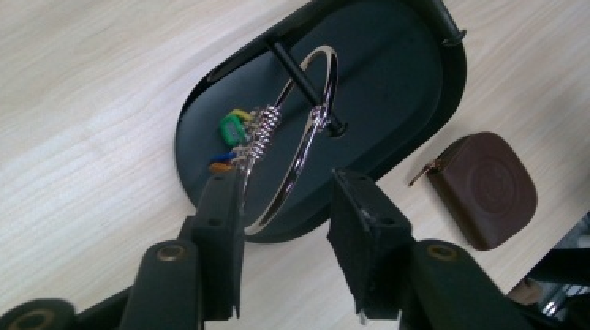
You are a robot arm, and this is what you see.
1. Determine the physical width of the brown pouch near (476, 172). (in mm) Tell me briefly.
108 millimetres wide.
2. Give me the depth of the black tray near (388, 29). (in mm) Tell me briefly.
331 millimetres or so.
3. Please tell me the depth of the brown pouch near (476, 172) as seen from the camera. (in mm) Tell me briefly.
327 millimetres.
4. Distance of the brown pouch near (476, 172) relative to the black tray near (388, 29)? (in mm) Answer in a sentence.
That's roughly 163 millimetres.
